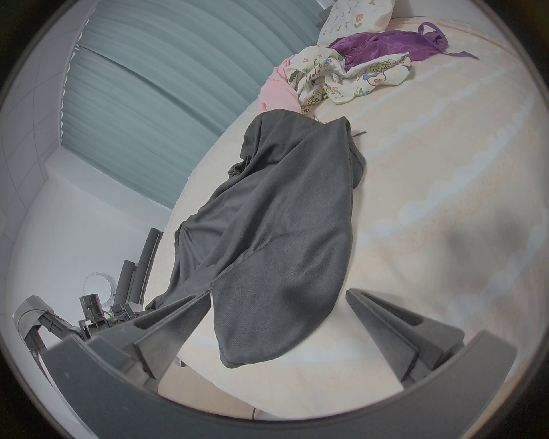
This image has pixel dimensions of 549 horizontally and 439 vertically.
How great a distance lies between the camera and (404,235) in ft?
0.271

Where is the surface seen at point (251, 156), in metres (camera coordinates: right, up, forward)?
(-0.047, 0.131, 0.292)

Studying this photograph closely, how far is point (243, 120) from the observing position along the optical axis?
73.9 centimetres

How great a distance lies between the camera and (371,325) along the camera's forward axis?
5.8 centimetres

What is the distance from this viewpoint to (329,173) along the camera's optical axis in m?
0.127

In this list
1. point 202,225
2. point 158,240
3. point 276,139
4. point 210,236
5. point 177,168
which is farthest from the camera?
point 158,240

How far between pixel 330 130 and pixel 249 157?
195 millimetres

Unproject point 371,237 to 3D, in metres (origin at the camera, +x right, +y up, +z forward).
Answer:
(0.073, -0.014, 0.099)

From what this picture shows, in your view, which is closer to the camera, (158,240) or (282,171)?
(282,171)

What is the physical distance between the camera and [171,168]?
1740mm

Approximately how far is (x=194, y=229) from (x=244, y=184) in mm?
242

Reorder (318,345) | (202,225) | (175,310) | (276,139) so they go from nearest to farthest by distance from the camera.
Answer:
1. (175,310)
2. (318,345)
3. (276,139)
4. (202,225)

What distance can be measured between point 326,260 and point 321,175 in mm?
77

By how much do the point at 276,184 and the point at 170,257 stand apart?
24.35 inches

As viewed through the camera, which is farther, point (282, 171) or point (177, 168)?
point (177, 168)

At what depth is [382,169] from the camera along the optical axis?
0.113 m

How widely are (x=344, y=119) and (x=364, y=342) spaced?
19.5 centimetres

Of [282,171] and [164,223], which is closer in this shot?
[282,171]

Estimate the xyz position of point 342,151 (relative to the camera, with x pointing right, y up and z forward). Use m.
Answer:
(0.064, 0.064, 0.123)

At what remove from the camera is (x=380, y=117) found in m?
0.134

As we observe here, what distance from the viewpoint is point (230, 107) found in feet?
4.072

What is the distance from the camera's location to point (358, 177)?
0.124m

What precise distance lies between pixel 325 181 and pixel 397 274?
0.094 meters
